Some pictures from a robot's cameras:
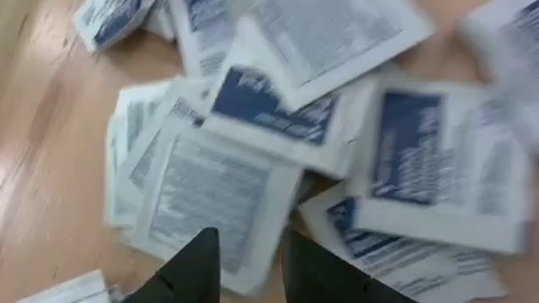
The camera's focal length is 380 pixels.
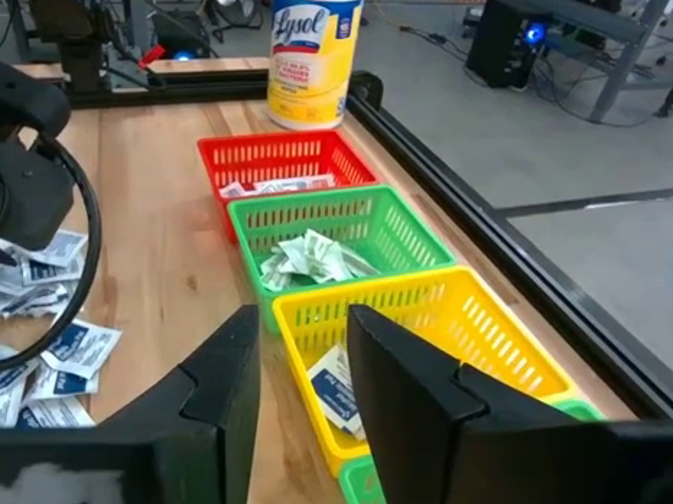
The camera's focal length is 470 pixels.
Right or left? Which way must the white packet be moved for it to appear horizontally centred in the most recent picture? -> right
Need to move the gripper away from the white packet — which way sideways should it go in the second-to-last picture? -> left
